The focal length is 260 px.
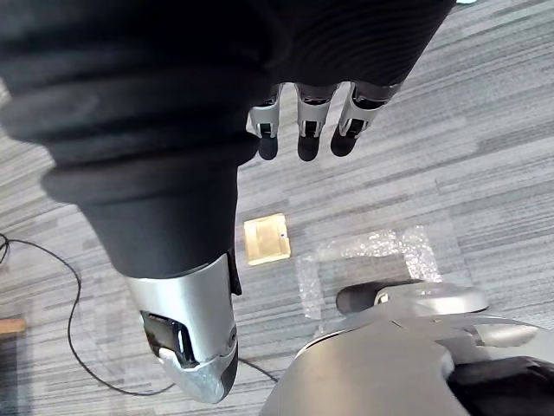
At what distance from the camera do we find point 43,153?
1.029 metres

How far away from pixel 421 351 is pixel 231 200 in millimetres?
102

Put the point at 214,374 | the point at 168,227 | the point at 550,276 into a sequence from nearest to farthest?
the point at 168,227
the point at 214,374
the point at 550,276

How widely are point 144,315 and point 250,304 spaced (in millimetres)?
564

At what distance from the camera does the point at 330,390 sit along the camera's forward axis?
0.304ft

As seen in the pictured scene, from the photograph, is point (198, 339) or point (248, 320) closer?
point (198, 339)

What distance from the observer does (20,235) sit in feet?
3.078

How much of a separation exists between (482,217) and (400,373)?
585mm

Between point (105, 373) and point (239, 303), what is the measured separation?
16.80 inches

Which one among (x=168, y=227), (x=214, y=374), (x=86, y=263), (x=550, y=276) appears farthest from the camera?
(x=86, y=263)

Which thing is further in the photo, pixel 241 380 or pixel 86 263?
pixel 86 263

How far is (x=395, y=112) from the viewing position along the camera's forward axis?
62.0cm

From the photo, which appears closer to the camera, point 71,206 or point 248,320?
point 248,320

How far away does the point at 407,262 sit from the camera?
1.792ft

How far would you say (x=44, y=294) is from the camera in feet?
2.691

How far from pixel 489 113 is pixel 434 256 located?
1.092ft

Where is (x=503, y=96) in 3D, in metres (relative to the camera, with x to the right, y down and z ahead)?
(0.506, -0.262, 0.560)

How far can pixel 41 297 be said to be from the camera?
32.33 inches

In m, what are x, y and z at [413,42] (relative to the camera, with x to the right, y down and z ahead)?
(0.038, -0.047, 0.069)

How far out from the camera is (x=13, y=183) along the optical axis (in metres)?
1.049

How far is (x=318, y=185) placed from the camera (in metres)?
0.630

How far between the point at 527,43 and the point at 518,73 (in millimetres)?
80

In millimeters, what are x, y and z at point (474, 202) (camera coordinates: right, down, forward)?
(423, -32, 539)
